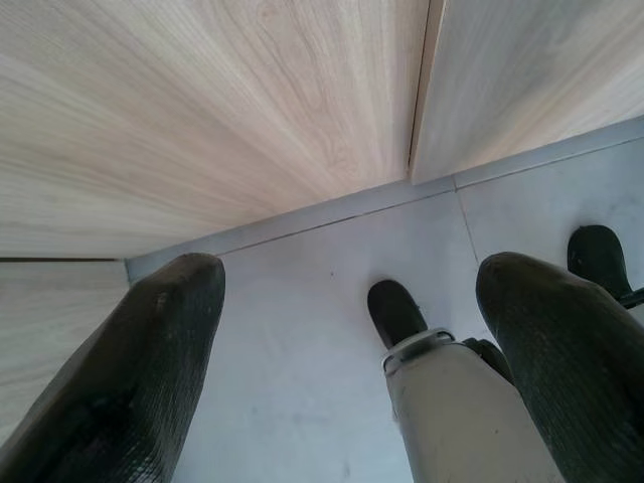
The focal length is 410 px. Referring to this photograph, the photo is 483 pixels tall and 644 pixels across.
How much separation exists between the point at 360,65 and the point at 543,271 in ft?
0.64

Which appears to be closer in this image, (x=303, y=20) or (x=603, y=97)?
(x=303, y=20)

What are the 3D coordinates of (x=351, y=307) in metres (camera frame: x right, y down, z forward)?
(0.049, 0.108, 0.654)

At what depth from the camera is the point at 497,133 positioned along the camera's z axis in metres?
0.44

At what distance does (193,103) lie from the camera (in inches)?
9.22

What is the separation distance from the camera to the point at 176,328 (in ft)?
0.22

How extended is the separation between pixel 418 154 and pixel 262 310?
14.99 inches

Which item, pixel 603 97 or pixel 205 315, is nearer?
pixel 205 315

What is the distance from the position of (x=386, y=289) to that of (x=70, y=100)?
1.650 ft

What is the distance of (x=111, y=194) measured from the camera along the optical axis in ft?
1.15

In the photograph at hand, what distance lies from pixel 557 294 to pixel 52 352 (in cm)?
59.8

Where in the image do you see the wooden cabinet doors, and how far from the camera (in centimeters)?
[252,90], 23.7 centimeters

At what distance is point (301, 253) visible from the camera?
66.7 centimetres

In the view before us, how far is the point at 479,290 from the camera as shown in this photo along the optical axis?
0.331ft

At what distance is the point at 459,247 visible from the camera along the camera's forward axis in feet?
2.06

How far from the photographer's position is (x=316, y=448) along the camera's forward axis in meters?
0.66

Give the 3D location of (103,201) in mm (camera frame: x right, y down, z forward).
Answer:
(-194, -34, 362)

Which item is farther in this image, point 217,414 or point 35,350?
point 217,414
